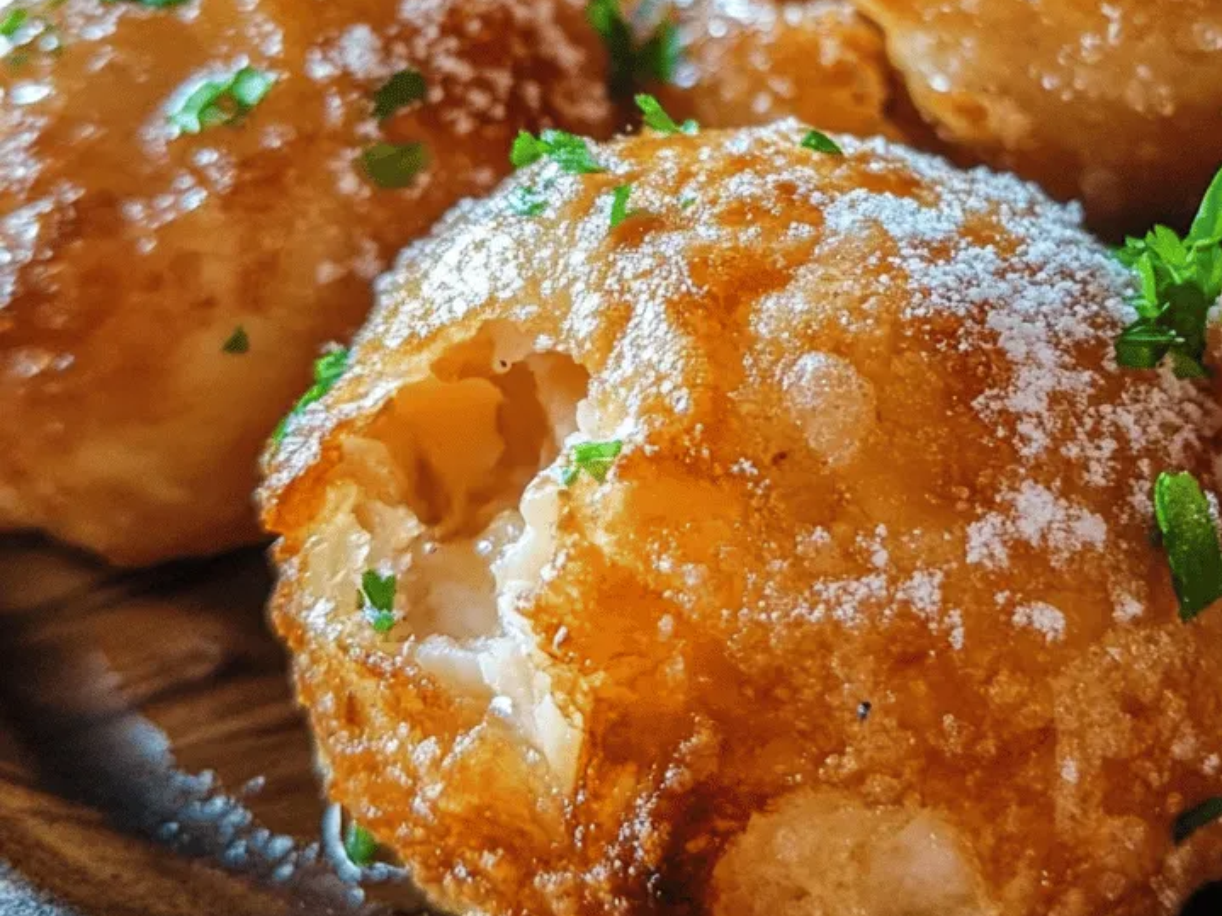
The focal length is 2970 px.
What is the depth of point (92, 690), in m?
0.169
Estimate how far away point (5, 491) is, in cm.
16.8
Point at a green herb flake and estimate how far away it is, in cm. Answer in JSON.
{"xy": [1182, 279], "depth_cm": 15.5}
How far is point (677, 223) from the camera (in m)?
0.151
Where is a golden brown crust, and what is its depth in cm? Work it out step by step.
Location: (770, 602)
Edges: (378, 310), (1178, 903)
Size in pixels = sqrt((1178 - 378)^2 + (903 - 310)^2) = 996 px
Physical size ≈ 4.8 cm
Distance from the camera = focal length * physical size / size in pixels = 2970 * 4.8 / 996 = 14.3 cm
